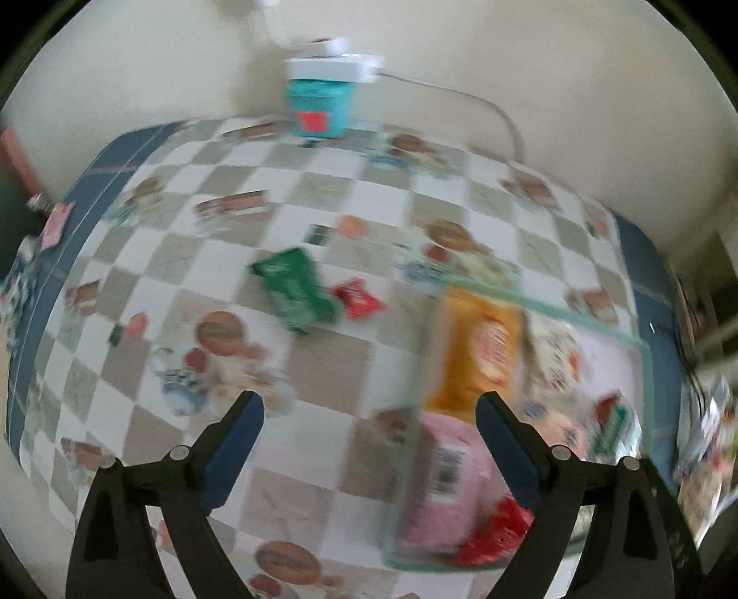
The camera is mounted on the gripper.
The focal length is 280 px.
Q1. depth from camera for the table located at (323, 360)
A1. 22.2 centimetres.

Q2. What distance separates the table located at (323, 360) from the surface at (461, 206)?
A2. 23.2 centimetres.

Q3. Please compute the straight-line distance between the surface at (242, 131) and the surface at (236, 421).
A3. 45.1 centimetres.

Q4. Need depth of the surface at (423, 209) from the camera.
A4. 29.3 centimetres.

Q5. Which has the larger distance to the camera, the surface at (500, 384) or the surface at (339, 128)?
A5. The surface at (339, 128).

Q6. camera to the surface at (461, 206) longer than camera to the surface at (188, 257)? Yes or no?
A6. Yes.

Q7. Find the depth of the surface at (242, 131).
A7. 34.8 centimetres.

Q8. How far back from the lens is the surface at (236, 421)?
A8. 8.7 centimetres.

